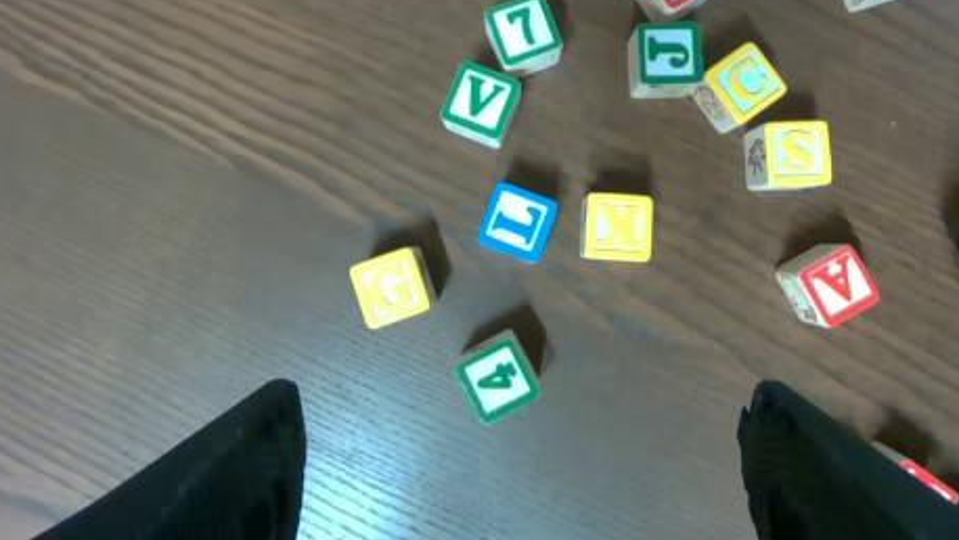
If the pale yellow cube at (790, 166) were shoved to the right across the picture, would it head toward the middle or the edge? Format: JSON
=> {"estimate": "the edge"}
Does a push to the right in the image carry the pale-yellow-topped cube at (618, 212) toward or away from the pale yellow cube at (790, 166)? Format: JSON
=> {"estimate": "toward"}
